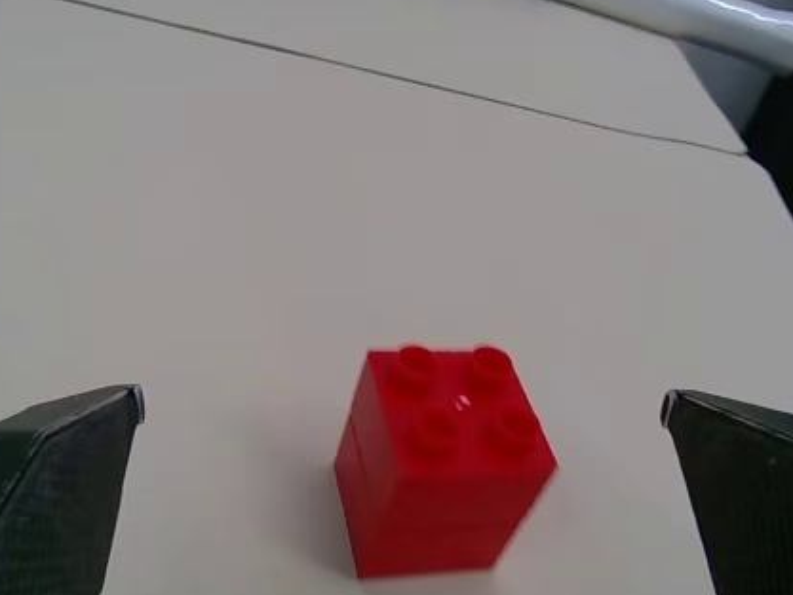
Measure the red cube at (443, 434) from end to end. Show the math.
Physical span ≈ 4.5 cm
Edge pixels: (437, 350), (453, 572)
Span in the image = √((453 - 437)² + (572 - 350)²) = 223 px
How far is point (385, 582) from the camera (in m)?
0.15
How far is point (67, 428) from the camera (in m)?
0.08
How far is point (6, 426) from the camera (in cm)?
7.6
